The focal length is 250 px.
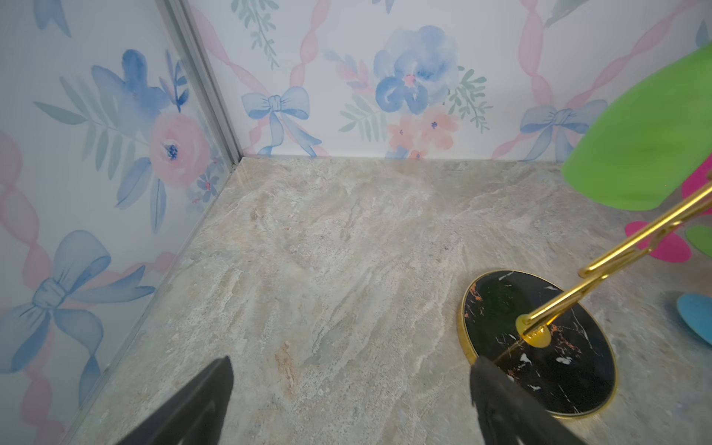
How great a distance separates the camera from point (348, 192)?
18.75 inches

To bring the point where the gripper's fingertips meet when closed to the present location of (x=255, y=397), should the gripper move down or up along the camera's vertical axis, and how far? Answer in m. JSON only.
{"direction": "down", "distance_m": 0.119}

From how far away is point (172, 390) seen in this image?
0.901ft

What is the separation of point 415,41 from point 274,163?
34.5 centimetres

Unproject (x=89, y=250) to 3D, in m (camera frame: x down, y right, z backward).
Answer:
(0.024, -0.325, -0.310)

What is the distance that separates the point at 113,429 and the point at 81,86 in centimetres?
36.1

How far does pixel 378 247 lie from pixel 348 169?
200 mm

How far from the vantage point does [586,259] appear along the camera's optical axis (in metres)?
0.367

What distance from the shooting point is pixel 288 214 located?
0.444m

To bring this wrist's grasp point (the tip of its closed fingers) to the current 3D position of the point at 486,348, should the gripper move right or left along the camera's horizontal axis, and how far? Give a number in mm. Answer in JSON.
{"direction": "right", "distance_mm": 150}

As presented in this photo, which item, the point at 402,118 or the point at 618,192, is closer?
the point at 618,192

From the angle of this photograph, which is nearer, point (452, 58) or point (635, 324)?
point (635, 324)

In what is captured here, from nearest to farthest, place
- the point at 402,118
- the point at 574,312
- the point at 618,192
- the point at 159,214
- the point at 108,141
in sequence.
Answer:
the point at 618,192
the point at 574,312
the point at 108,141
the point at 159,214
the point at 402,118

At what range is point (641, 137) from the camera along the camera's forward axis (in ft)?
0.652

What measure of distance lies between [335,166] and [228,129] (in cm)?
24.6

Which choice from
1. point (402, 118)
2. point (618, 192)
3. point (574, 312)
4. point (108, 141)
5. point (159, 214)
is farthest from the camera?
point (402, 118)

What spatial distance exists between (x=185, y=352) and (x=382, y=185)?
1.275 ft

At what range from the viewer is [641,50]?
40.8 centimetres

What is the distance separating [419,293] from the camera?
340 millimetres

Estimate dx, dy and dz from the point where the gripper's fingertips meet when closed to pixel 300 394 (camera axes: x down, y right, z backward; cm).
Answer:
(11.6, -5.2, -17.5)

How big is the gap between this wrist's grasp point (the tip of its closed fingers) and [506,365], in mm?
250

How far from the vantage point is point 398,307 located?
1.075ft

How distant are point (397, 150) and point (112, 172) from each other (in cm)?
49.1

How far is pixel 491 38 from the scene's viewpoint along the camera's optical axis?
0.414m

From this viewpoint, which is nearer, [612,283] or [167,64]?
[612,283]

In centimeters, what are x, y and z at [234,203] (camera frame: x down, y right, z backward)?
(-4.4, -21.7, -46.7)

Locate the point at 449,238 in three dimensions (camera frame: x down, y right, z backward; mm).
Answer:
(15, 159, -399)
